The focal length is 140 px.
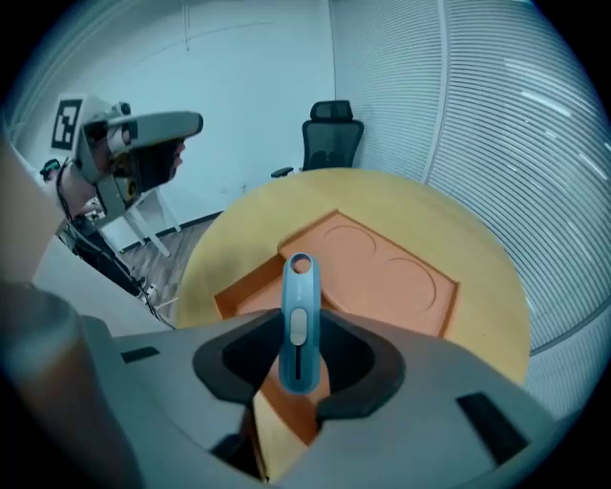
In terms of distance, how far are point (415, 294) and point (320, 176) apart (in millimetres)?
620

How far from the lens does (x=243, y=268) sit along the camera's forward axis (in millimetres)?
294

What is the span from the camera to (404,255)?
202 mm

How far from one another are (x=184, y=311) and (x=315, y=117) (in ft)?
4.944

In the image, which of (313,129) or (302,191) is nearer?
(302,191)

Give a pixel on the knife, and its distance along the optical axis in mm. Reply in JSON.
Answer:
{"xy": [300, 315], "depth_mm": 96}

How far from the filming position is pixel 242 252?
32.8 centimetres

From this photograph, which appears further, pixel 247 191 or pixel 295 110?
pixel 247 191

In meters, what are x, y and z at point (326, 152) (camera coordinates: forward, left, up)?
(1.154, -0.192, 0.791)

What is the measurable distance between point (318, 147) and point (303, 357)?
1431 millimetres

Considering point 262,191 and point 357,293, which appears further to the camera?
point 262,191

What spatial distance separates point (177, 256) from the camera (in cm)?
139.0

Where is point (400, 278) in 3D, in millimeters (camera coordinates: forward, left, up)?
(177, -132, -51)

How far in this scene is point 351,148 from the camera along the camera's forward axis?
104.7 centimetres

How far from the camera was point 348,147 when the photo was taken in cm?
105.2

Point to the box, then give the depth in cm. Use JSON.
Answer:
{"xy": [245, 292], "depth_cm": 22.5}

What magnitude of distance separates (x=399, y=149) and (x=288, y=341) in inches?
45.77

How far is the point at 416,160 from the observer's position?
2.247 feet

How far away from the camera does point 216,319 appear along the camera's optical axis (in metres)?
0.215
